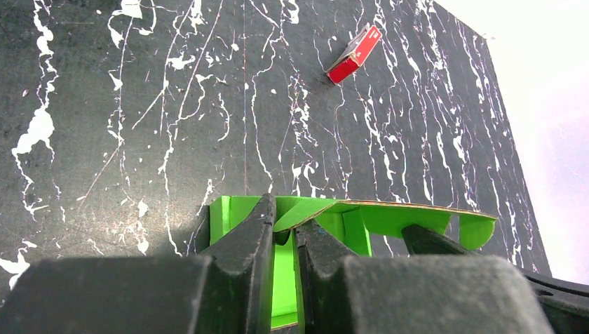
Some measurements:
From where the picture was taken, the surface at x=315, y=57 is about 12.4 in away.
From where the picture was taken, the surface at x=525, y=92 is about 24.9 in away.
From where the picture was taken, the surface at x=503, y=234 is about 18.3 in away.
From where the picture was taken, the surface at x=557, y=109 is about 23.0 in away.
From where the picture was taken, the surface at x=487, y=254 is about 16.5 in away.
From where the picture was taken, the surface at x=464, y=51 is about 22.7 in away.
